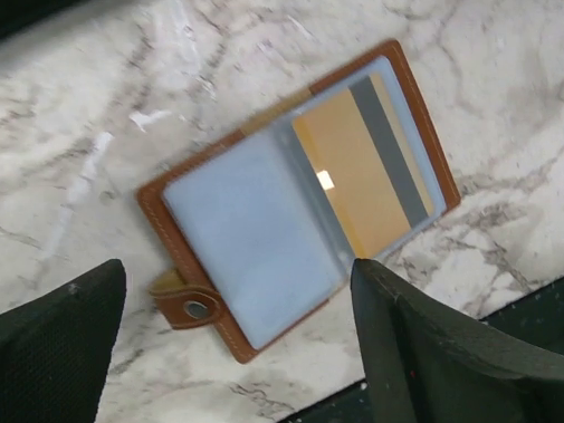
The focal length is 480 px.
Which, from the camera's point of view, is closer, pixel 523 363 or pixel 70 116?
pixel 523 363

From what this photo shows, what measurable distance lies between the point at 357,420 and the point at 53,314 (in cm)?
23.6

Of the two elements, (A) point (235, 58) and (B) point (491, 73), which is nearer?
(A) point (235, 58)

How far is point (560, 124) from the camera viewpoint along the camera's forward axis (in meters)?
0.317

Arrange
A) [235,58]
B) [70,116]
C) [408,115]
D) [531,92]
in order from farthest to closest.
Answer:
[531,92], [408,115], [235,58], [70,116]

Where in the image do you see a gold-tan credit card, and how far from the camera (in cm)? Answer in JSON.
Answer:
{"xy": [355, 184], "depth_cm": 25.0}

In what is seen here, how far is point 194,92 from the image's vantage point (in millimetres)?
223

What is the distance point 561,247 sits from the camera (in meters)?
0.335

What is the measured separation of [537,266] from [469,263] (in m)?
0.059

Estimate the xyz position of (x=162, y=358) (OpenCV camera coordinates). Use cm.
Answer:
(-5.9, 7.2, 23.6)

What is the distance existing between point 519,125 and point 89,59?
250 millimetres

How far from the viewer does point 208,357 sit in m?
0.245

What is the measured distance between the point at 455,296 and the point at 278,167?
15.0cm

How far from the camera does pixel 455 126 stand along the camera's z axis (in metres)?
0.284

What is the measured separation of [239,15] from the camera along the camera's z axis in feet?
0.739

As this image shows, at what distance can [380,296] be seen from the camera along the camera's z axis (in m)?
0.119

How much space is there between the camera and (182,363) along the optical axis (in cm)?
24.0

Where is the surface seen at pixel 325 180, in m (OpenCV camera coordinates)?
(0.021, -0.016, 0.242)

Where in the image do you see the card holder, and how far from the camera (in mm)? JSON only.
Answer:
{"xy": [230, 230], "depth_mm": 224}
